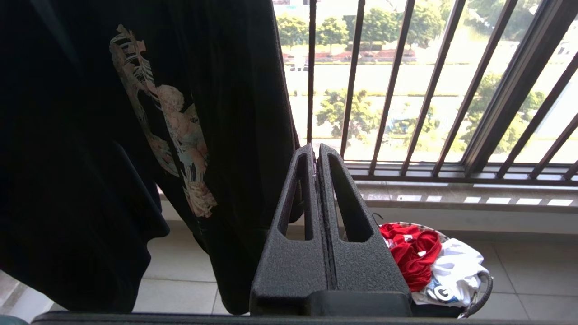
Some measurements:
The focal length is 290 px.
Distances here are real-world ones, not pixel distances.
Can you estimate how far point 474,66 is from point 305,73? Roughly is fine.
51 centimetres
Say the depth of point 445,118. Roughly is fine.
102 centimetres
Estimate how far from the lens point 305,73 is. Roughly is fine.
92 centimetres
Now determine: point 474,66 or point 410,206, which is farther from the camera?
Point 410,206
